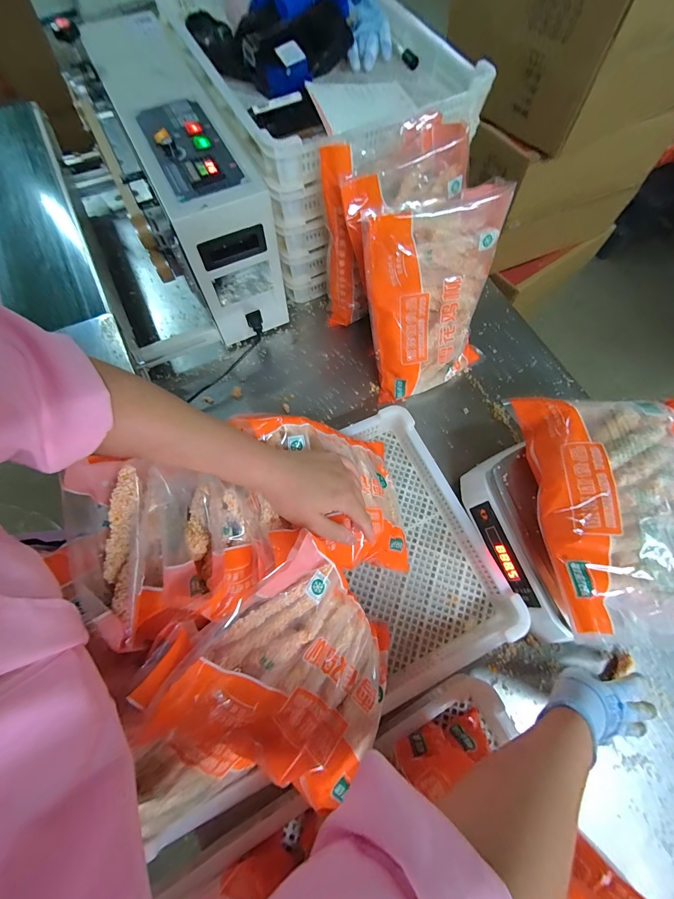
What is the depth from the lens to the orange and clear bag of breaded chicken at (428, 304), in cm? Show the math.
Edge pixels: (514, 183), (380, 401)
True size parallel to the image plane: about 42.6 cm
Size in the image = sqrt((514 - 380)^2 + (401 - 183)^2) = 256 px
Focal length: about 340 px
Depth = focal length * true size / size in the image = 340 * 42.6 / 256 = 56.6 cm
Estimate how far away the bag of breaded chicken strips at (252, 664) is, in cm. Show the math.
Edge pixels: (312, 537), (181, 760)
True size parallel to the image plane: about 27.4 cm
Size in the image = sqrt((312 - 181)^2 + (760 - 537)^2) = 259 px
Depth = focal length * true size / size in the image = 340 * 27.4 / 259 = 36.0 cm
